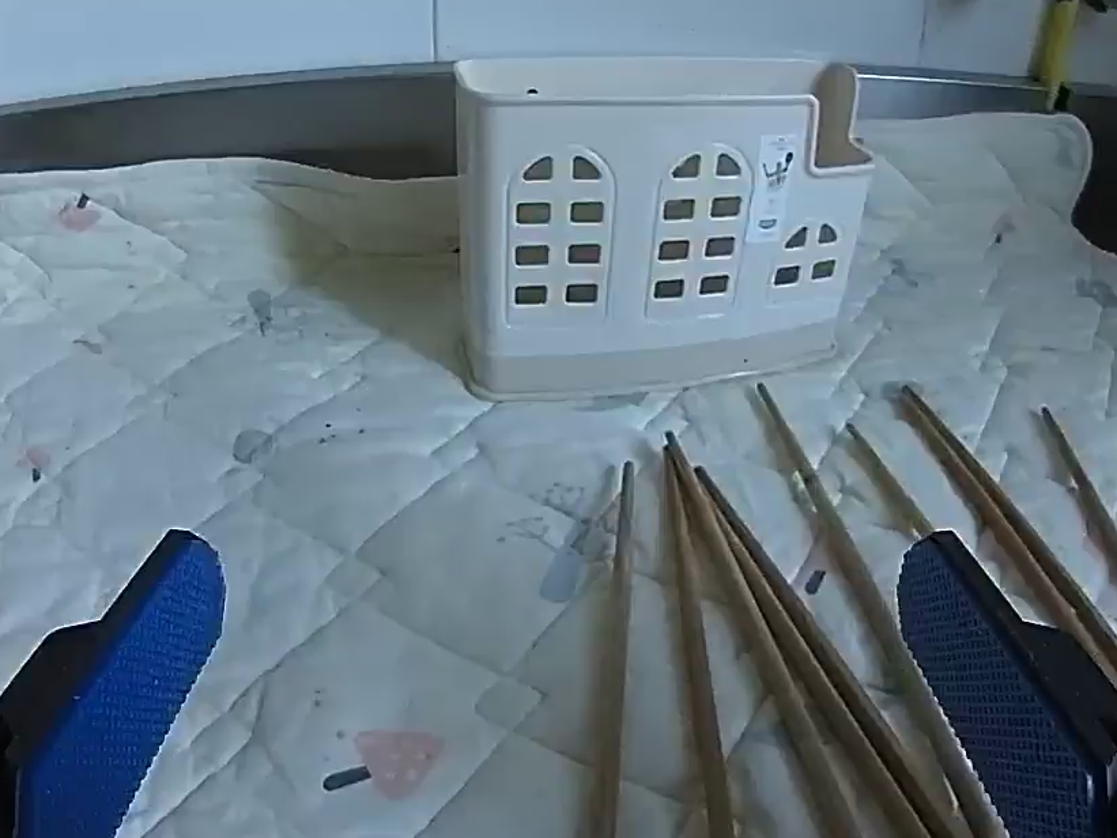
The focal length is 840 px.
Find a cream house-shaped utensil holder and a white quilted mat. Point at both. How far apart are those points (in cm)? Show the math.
Cream house-shaped utensil holder: at (651, 227), depth ≈ 35.4 cm
White quilted mat: at (283, 513), depth ≈ 31.0 cm
Offset in the image plane ≈ 18.6 cm
Depth offset = 35.4 − 31.0 = 4.4 cm
Total distance = √(offset in the image plane² + depth offset²) = √(18.6² + 4.4²) = 19.1 cm
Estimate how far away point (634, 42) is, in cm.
49.4
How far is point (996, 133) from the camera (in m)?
0.53
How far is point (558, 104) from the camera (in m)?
0.32
